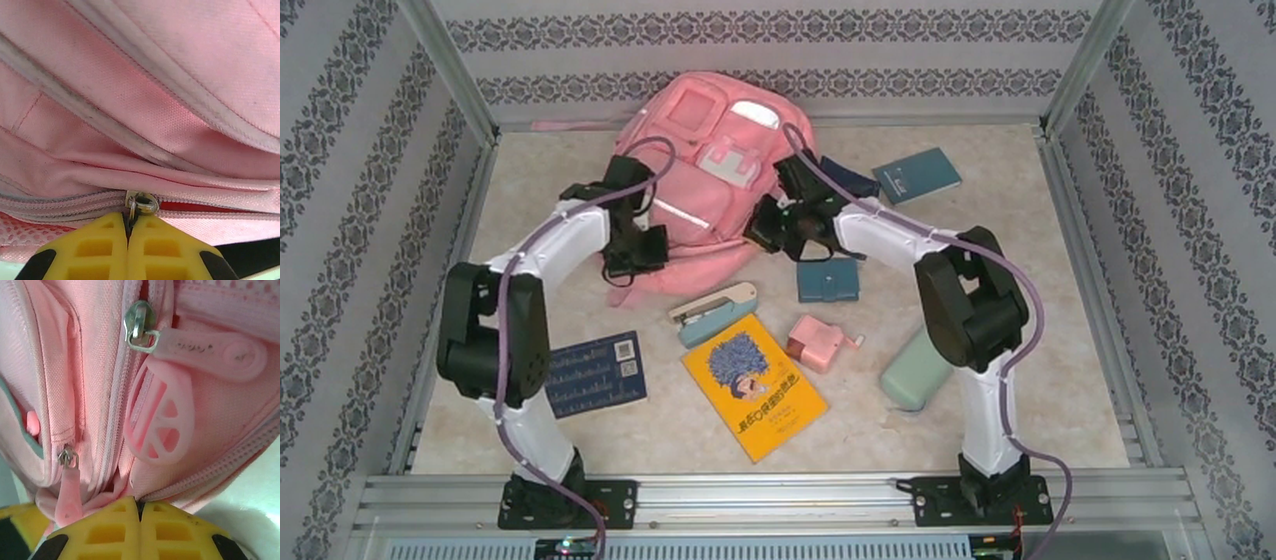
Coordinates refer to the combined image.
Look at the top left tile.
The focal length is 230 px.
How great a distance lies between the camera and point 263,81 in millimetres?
69

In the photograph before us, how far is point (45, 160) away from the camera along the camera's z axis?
0.280 feet

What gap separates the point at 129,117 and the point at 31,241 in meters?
0.07

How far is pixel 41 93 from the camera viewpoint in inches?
2.98

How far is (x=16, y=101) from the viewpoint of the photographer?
76 mm

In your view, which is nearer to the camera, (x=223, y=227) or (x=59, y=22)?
(x=59, y=22)

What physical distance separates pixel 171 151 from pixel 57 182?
0.148 feet

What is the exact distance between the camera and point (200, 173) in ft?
0.28

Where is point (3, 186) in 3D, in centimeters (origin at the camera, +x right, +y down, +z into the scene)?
(-5.4, 1.9, 8.7)

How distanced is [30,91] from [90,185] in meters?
0.04

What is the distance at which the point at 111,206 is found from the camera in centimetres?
9.0

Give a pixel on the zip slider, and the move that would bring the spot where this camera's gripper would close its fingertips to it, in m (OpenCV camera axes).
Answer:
(141, 204), offset (0.006, -0.012, -0.012)

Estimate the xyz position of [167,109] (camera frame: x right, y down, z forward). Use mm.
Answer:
(9, -10, 77)

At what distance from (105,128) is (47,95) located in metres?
0.02

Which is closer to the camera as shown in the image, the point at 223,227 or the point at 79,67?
the point at 79,67

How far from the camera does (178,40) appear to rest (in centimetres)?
6.1

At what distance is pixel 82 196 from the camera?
88 millimetres
